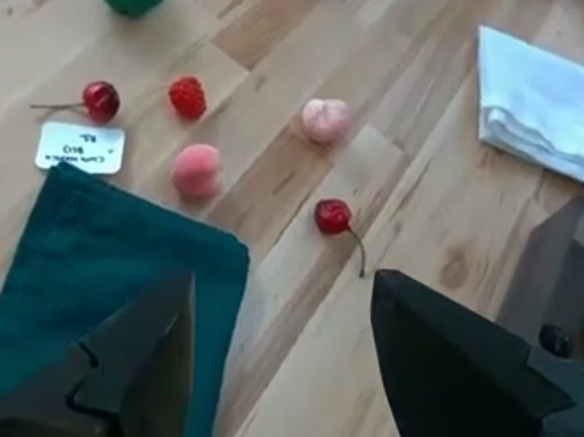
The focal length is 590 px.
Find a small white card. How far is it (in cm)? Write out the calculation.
Position in the image: (85, 147)
Opposite edges: (41, 144), (122, 152)
Size in the image = √((122 - 41)² + (152 - 144)²) = 81 px
True size ≈ 4.8 cm
Depth = focal length × true size / size in the image = 590 × 4.8 / 81 = 35.0 cm
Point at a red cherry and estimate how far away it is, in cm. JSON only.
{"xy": [331, 212], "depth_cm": 37.6}
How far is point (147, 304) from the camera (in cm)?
8.9
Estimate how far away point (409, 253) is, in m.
0.397
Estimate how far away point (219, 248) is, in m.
0.343
